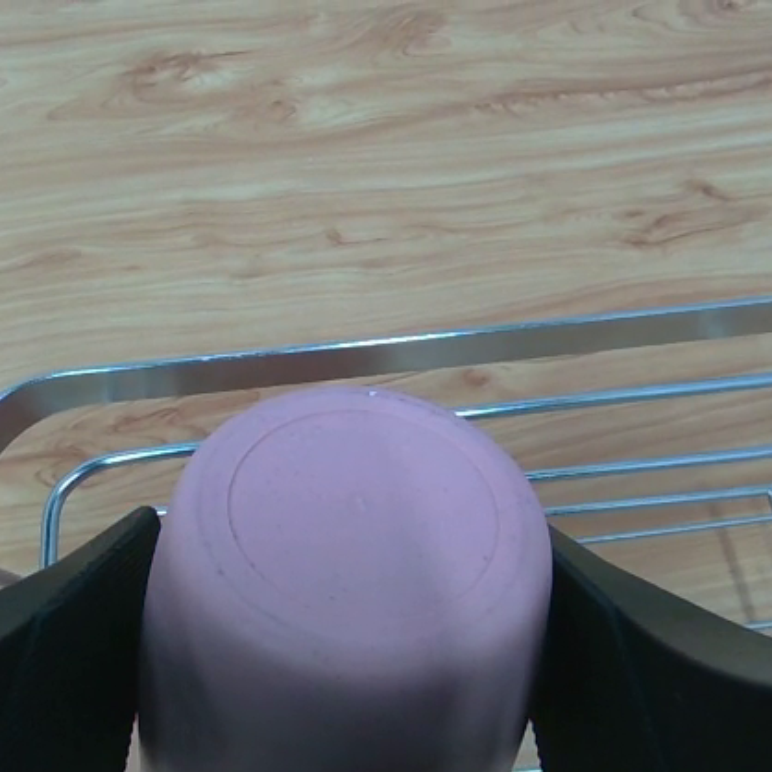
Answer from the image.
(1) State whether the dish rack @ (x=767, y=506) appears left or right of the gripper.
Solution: For the dish rack @ (x=767, y=506), it's right.
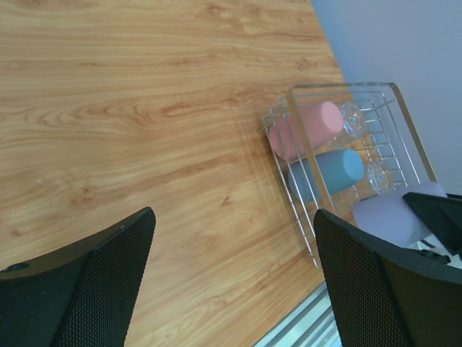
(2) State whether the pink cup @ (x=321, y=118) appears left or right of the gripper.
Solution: For the pink cup @ (x=321, y=118), it's right.
